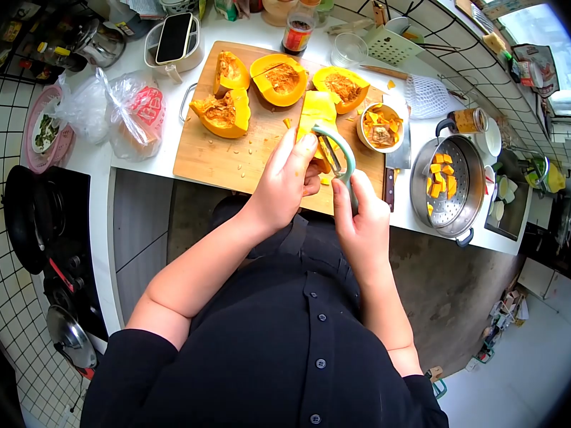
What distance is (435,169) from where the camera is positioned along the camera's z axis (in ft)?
1.797

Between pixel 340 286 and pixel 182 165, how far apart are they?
427 millimetres

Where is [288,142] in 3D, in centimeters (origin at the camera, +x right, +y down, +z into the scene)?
(0.4, -7.2, 21.4)

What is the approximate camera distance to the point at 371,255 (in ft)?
0.752

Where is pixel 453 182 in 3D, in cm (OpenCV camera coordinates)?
(55.7, -10.1, 56.5)

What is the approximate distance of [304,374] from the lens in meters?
0.150

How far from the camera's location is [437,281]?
1.499 metres

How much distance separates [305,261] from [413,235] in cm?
135.8

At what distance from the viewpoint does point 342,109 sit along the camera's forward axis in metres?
0.437

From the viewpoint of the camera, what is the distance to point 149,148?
1.401 ft

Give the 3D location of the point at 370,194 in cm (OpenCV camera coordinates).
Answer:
(8.9, -2.0, 22.0)

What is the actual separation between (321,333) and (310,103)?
22.8cm

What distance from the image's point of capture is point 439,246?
4.615 ft

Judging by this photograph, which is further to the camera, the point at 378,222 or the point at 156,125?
the point at 156,125

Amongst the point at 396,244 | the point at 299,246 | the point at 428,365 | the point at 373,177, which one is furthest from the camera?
the point at 428,365

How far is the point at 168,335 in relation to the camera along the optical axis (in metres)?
0.200

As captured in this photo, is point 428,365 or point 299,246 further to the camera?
point 428,365

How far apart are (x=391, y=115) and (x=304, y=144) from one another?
38.5 cm

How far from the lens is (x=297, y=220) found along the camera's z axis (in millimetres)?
451

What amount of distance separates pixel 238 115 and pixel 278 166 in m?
0.273

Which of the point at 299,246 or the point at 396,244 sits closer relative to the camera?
the point at 299,246

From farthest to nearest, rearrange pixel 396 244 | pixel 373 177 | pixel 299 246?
pixel 396 244 → pixel 373 177 → pixel 299 246

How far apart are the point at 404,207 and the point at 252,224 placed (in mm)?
540
